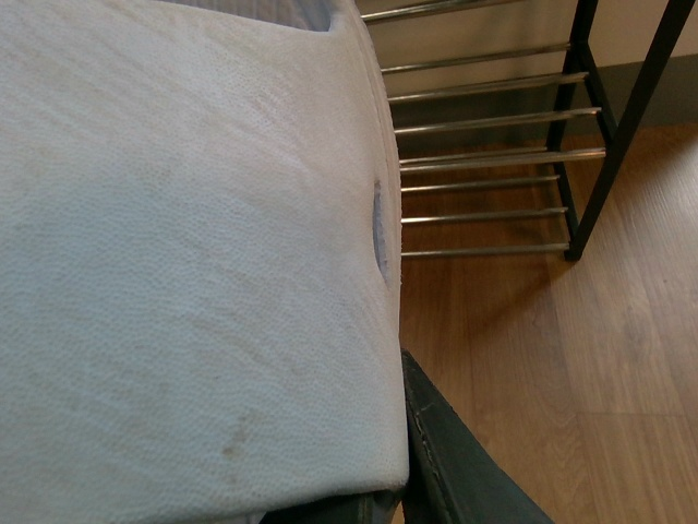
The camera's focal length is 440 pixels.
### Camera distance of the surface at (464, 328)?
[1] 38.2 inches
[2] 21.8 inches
2

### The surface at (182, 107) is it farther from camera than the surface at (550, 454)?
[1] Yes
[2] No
2

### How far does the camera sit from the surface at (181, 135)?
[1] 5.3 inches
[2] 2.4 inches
2

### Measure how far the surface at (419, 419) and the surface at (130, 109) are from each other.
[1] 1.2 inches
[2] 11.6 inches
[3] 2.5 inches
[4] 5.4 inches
3

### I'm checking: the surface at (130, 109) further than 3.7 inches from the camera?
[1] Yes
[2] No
2

